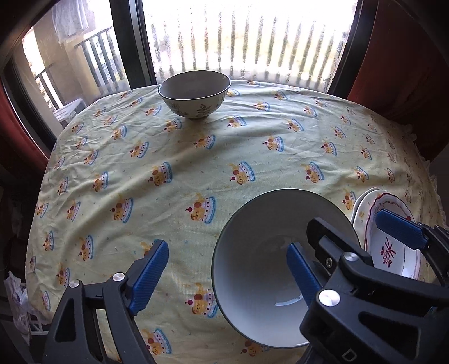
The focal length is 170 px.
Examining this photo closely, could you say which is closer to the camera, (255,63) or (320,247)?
(320,247)

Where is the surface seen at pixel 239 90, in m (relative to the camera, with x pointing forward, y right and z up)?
(0.363, 0.032, 0.256)

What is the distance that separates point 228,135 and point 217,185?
9.7cm

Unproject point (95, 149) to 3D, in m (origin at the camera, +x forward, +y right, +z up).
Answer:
(0.271, -0.269, 0.095)

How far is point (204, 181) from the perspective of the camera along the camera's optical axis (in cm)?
24.3

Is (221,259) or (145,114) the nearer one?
(221,259)

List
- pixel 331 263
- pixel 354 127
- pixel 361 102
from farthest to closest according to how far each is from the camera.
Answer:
pixel 361 102 → pixel 354 127 → pixel 331 263

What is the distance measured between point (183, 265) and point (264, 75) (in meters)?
2.23

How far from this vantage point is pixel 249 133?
28.7cm

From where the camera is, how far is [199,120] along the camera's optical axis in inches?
11.98

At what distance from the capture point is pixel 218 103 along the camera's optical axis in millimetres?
260

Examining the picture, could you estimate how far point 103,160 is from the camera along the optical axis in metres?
0.26

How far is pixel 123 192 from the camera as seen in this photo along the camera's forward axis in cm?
22.5

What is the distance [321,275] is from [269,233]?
0.229ft

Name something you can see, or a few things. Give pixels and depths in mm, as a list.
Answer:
- small leaf-patterned bowl [195,94]: 295 mm

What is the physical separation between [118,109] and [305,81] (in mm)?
2254

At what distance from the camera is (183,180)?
0.787 ft

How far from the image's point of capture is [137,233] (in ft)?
0.67
